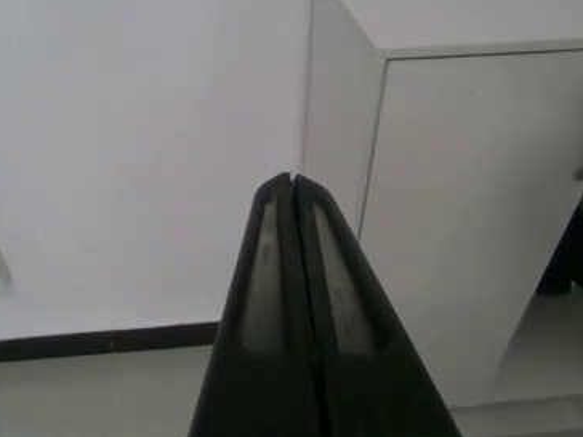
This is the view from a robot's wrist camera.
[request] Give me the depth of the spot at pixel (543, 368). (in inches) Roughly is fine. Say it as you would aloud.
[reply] thirty-nine inches
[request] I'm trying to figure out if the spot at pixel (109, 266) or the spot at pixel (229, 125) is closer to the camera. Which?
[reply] the spot at pixel (229, 125)
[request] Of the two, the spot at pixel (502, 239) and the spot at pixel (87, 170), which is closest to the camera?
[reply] the spot at pixel (502, 239)
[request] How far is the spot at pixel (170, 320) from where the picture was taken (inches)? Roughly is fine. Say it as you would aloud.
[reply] forty-two inches
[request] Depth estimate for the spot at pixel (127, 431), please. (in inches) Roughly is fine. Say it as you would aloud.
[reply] thirty-nine inches
